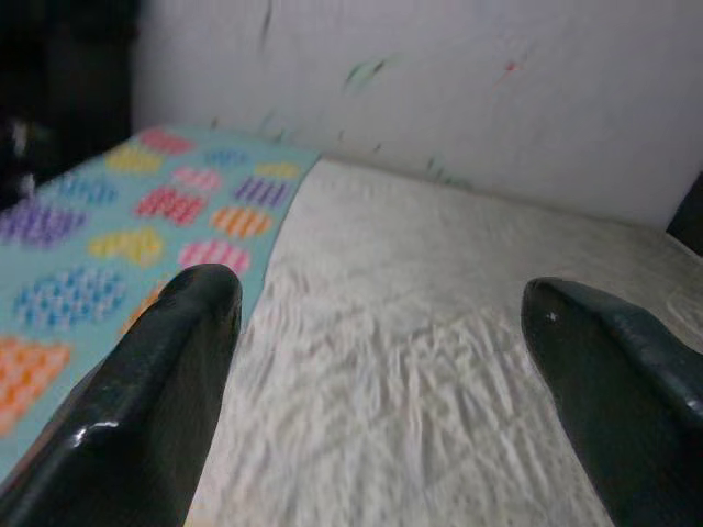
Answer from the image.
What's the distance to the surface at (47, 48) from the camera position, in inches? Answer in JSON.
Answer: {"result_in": 38.7}
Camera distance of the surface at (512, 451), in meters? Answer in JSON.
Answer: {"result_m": 0.563}
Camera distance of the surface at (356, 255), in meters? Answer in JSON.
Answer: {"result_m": 0.922}
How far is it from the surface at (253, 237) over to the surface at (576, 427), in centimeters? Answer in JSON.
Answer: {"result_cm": 85.4}
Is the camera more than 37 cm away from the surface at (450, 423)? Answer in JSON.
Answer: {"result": true}
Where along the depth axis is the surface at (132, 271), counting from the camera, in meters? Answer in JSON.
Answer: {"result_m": 0.726}
